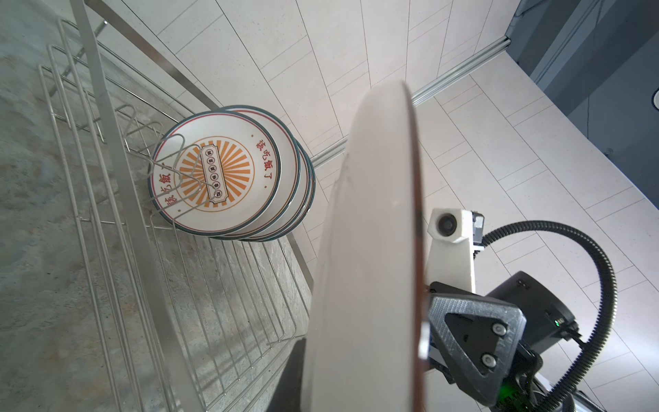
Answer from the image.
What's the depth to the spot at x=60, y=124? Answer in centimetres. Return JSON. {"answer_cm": 25.7}
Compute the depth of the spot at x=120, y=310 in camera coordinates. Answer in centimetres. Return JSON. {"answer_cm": 22.4}
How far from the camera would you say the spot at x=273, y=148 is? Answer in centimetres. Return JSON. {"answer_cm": 34.2}
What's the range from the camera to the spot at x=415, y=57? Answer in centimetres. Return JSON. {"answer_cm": 69.9}
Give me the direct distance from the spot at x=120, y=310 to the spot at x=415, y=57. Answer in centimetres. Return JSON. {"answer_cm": 87.1}
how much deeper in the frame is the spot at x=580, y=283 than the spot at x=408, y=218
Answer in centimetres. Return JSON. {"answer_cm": 56.8}
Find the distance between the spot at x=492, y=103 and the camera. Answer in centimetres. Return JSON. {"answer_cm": 77.9}
